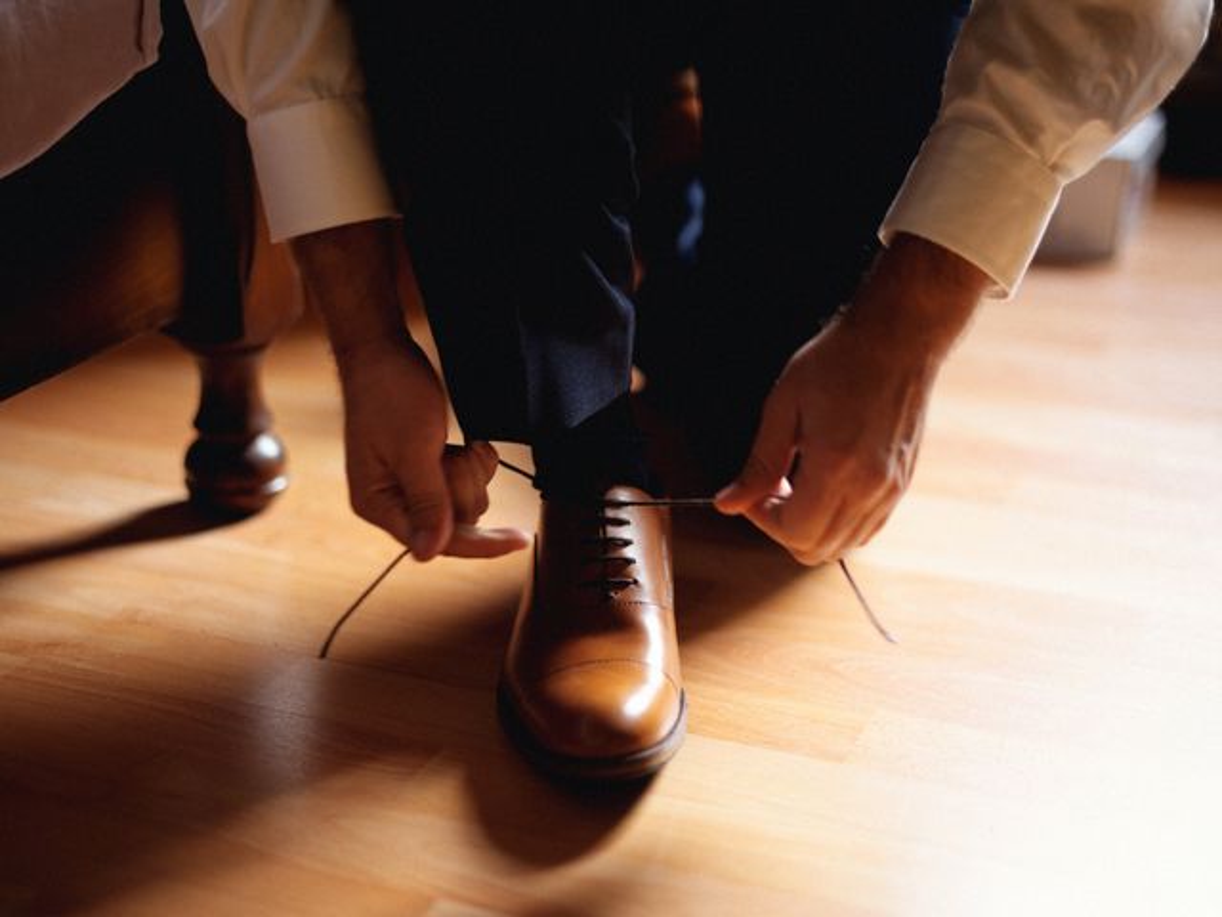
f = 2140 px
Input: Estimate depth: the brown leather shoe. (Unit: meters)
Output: 1.36
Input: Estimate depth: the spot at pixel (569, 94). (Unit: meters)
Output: 1.28
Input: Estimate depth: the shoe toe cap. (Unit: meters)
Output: 1.30
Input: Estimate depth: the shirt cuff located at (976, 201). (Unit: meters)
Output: 1.22
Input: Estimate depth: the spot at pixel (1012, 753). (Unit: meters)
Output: 1.35
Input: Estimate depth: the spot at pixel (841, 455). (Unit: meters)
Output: 1.23
